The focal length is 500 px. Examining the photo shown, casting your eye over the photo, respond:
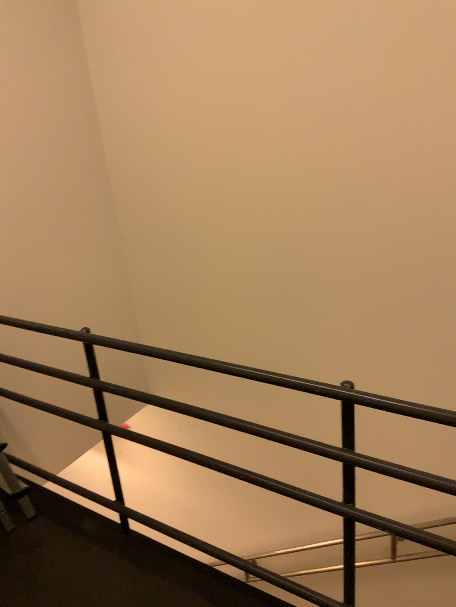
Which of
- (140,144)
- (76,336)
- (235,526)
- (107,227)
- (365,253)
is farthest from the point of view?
(235,526)

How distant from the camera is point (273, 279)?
270 cm

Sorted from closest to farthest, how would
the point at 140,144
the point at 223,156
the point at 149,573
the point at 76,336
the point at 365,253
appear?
the point at 76,336 → the point at 149,573 → the point at 365,253 → the point at 223,156 → the point at 140,144

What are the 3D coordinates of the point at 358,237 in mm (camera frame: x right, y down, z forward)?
(616, -280, 2361)

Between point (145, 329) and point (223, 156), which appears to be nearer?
point (223, 156)

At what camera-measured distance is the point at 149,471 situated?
4051mm

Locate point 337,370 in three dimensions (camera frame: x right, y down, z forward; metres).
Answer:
(0.58, 0.39, 2.67)

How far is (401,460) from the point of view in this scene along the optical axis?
260 centimetres

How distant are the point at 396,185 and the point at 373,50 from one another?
0.55 m

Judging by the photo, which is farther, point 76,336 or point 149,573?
point 149,573

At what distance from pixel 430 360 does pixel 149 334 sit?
1741 millimetres

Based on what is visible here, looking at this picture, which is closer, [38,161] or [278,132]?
[278,132]

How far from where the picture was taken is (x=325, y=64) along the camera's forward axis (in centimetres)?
216

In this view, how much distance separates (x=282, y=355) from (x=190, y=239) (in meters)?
0.85

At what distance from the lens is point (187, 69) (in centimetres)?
254

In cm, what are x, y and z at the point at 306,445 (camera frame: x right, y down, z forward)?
(21, 40, 134)

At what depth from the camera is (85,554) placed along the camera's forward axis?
1.94m

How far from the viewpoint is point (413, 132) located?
207 cm

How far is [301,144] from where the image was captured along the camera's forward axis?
7.70 feet

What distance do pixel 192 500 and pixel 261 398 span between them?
123 cm

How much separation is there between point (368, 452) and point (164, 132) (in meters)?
2.06

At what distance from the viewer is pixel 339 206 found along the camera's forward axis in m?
2.36

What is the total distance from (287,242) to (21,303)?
1.43 m
